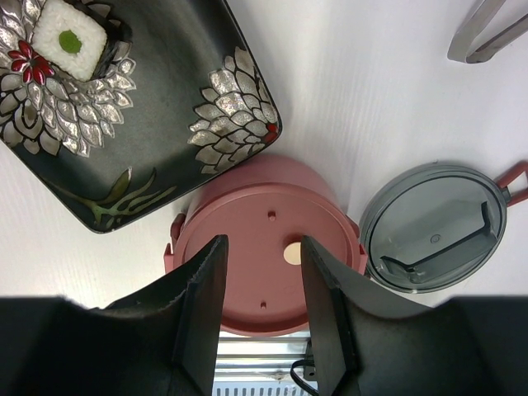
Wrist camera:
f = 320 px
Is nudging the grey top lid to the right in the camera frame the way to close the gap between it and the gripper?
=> No.
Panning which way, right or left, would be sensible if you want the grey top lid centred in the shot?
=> Right.
